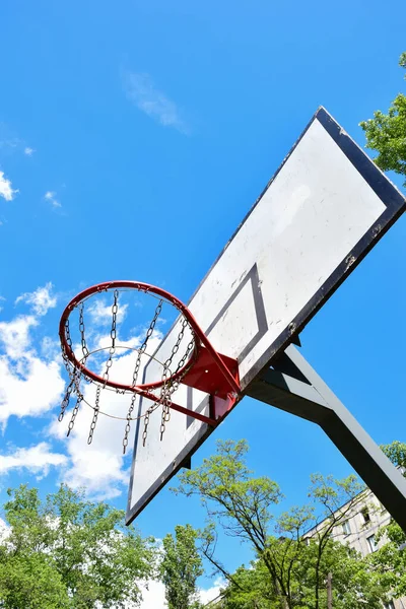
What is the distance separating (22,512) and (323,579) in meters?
14.1

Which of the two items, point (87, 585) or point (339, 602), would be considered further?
point (87, 585)

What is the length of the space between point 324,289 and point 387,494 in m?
1.63

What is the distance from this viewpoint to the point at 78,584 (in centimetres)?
2184

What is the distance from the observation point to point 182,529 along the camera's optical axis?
24938 millimetres

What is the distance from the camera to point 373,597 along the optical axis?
17844 mm

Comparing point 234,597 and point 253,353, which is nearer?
point 253,353

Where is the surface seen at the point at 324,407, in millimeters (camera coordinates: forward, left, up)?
(3215, -834, -708)

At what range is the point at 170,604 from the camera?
2288 centimetres

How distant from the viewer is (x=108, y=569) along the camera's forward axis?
2284 centimetres

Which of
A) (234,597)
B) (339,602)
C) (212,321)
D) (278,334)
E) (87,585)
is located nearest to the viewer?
(278,334)

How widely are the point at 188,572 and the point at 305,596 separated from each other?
7.58 metres

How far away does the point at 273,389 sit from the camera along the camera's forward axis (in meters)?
3.14

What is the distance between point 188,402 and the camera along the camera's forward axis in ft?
12.9

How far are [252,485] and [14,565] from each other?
11.9m

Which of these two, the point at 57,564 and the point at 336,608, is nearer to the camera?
the point at 336,608

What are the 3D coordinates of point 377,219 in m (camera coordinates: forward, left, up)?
(2.47, -0.92, 0.45)

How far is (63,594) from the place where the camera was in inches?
771

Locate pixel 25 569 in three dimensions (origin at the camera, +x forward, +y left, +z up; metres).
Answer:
(19.12, 7.24, -10.85)

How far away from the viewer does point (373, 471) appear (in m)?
3.21

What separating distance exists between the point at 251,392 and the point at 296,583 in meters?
14.5

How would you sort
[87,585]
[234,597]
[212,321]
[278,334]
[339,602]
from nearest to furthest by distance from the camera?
1. [278,334]
2. [212,321]
3. [234,597]
4. [339,602]
5. [87,585]

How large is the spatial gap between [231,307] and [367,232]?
1.41 meters
